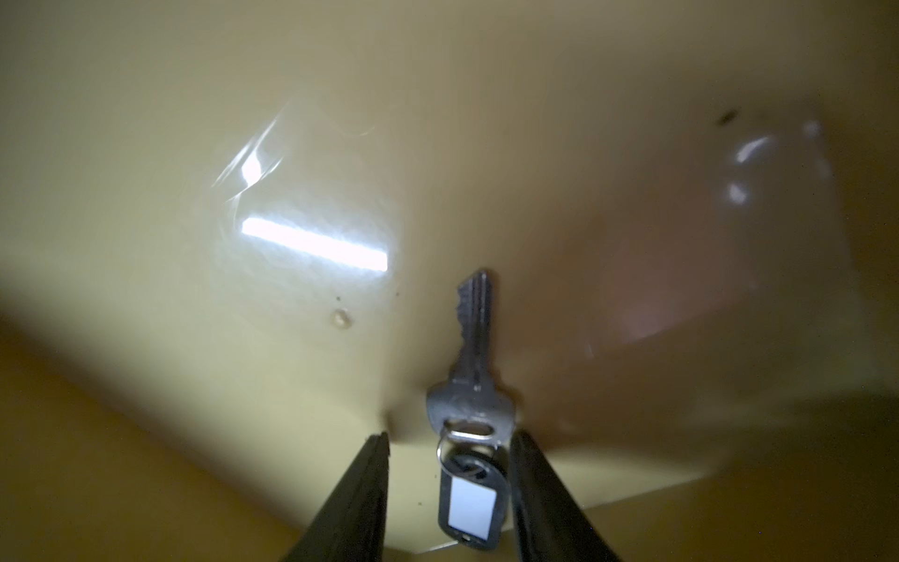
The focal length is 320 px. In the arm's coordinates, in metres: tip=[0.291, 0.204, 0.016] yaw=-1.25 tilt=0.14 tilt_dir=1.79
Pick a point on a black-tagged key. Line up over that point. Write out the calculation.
Black-tagged key: at (475, 490)
Where the gripper would land: (446, 454)
Error right in the image ≈ 0.009 m
Error up in the image ≈ -0.009 m
Image right, in the arm's axes = (cos(yaw), sin(yaw)) = (cos(-1.25), sin(-1.25)) = (0.315, -0.949)
Image up, in the arm's axes = (-sin(yaw), cos(yaw)) = (0.949, 0.315)
Move = error right × image right + error up × image up = 0.009 × (0.315, -0.949) + (-0.009) × (0.949, 0.315) = (-0.006, -0.011) m
Goal = tip + move = (0.291, 0.204) + (-0.006, -0.011) = (0.285, 0.193) m
Distance to move = √((-0.006)² + (-0.011)²) = 0.013 m
Already lined up (within 0.02 m)? 0.013 < 0.02, so yes
